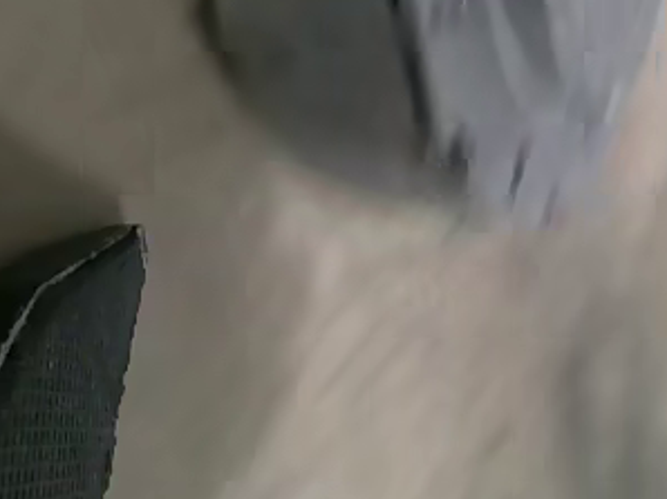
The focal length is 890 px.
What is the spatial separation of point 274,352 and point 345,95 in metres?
0.05

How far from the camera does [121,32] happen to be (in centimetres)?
9.6

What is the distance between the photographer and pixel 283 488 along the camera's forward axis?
0.439ft

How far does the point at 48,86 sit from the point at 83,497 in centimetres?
4.1

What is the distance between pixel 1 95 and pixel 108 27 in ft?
0.05

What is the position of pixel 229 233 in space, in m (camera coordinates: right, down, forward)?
(-0.014, -0.002, 0.116)

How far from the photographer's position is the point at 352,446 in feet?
0.48

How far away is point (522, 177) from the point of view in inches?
4.05

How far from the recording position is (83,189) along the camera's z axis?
0.10 meters

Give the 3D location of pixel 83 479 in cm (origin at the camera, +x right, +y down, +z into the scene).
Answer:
(-2.3, 2.1, 8.4)

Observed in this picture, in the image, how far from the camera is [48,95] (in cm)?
9.0

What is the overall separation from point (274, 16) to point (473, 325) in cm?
10.2

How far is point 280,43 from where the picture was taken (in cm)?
8.9

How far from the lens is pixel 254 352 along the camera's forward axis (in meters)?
0.12

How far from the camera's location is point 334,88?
91 millimetres

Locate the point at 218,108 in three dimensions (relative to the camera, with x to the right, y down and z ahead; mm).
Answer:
(-14, -18, 110)
